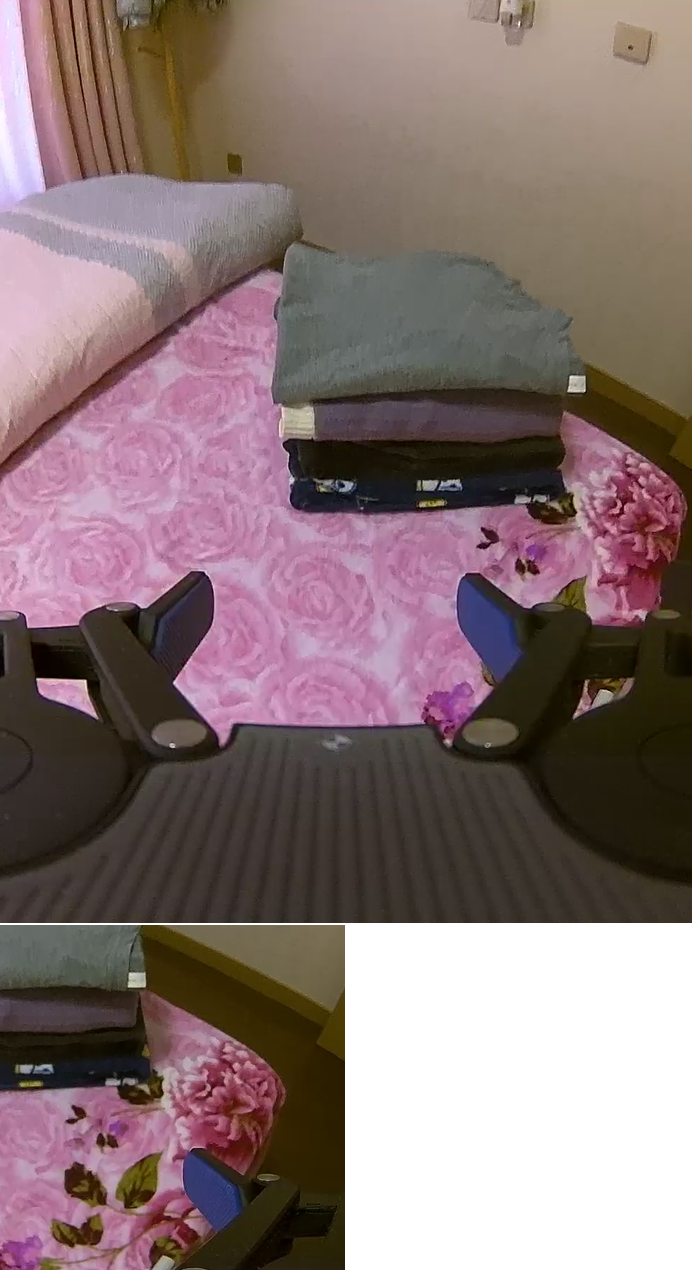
### Work out how much farther the spot at pixel (213,974) lies from the camera than the spot at pixel (38,949) does.
44.0 inches.

### How far is the spot at pixel (256,1039) from where the picture was taken?
57.4 inches.

### What distance is there between the spot at pixel (320,1155) and the spot at pixel (38,949)?
40.9 inches.

### Could you estimate how far the spot at pixel (228,1117) is from the camera?
23.5 inches.

### If I'm looking through this camera, how far away is the spot at pixel (320,1155)?
49.1 inches.

### Estimate how far from the lens the spot at pixel (225,1188) is.
4.1 inches.

### What's the spatial distance between the spot at pixel (228,1117) and the spot at pixel (256,1039)?
36.1 inches.

### Does the gap between the lens and the spot at pixel (106,1212) exceed 30 inches?
No.

